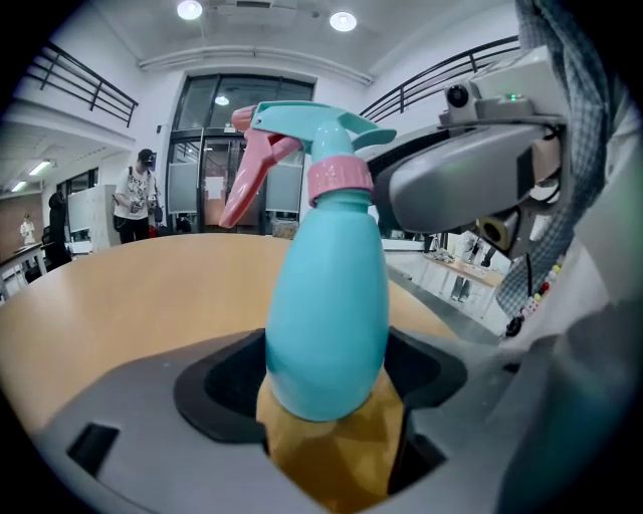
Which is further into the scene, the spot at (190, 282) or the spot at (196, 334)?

I'd go with the spot at (190, 282).

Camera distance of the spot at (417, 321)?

It's about 197 millimetres away.

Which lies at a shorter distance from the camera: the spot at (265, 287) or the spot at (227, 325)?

That's the spot at (227, 325).

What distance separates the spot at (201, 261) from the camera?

It's 319 millimetres away.

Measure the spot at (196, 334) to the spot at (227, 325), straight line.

38 millimetres or so.

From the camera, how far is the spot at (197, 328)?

I'd estimate 137 millimetres.

